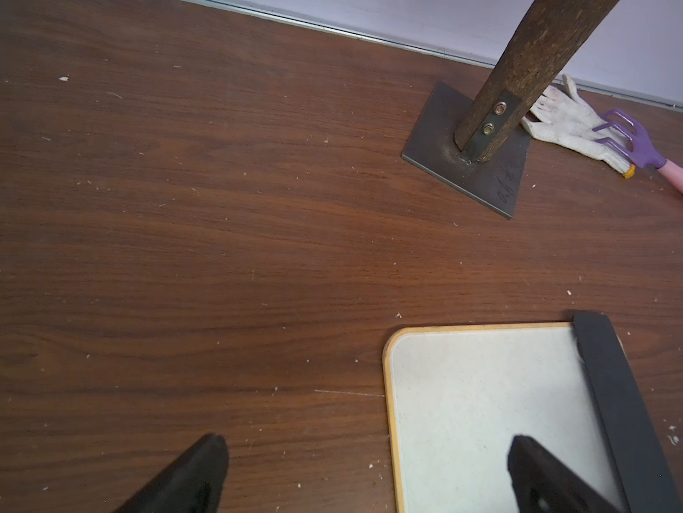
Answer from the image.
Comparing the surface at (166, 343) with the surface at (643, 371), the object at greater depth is the surface at (643, 371).
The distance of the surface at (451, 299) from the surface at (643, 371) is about 21.7 cm.
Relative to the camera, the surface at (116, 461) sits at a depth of 18.5 cm.
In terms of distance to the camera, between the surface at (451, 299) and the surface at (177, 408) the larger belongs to the surface at (451, 299).
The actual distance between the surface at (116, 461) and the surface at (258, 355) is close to 9.8 cm.
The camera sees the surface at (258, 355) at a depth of 21.9 cm.
